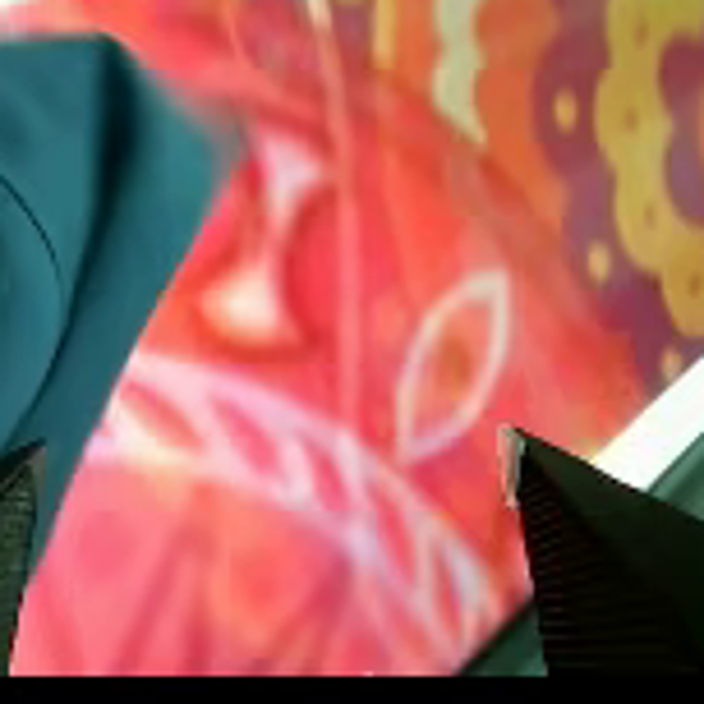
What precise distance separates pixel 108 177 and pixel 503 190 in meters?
0.205

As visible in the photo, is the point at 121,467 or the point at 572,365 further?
the point at 572,365

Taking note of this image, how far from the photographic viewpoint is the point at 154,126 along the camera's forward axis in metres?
0.392

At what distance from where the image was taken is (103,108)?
0.379m

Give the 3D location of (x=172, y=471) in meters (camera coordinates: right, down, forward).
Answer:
(-0.065, 0.044, 0.400)

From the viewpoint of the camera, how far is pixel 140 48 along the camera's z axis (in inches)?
15.44

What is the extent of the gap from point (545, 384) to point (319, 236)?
0.491 ft

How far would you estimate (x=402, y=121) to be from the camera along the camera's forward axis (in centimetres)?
47.5

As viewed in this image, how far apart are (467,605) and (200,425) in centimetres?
16.3

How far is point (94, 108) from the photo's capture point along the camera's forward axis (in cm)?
37.6

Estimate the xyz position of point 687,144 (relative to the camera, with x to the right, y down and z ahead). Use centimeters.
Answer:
(18.1, -11.2, 60.9)

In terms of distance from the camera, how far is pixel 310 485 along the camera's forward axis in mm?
442

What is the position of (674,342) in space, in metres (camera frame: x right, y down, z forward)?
(0.170, -0.005, 0.600)

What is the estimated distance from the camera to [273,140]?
1.411 ft

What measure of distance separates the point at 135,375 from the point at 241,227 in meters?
0.072

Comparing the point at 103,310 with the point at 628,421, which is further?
the point at 628,421

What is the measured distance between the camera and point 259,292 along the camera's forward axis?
1.397ft

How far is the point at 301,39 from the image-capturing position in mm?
439

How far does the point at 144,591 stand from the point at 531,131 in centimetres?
28.2

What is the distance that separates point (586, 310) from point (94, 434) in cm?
27.2
